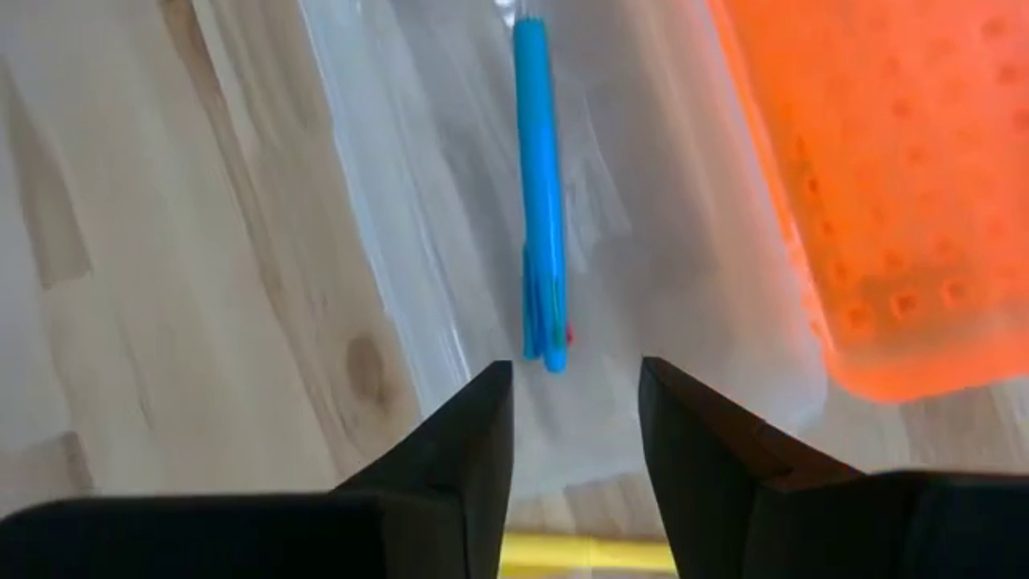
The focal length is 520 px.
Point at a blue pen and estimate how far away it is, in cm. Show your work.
Position in the image: (544, 299)
Edges: (522, 195), (561, 193)
Size in the image = sqrt((561 - 522)^2 + (195 - 193)^2) = 39 px
True size: about 1.4 cm
Distance from the camera = focal length * true size / size in the image = 520 * 1.4 / 39 = 18.7 cm
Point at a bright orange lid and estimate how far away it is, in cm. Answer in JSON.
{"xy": [885, 81], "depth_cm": 18.5}
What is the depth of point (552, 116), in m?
0.197
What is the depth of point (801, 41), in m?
0.190
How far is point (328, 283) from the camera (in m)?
0.227
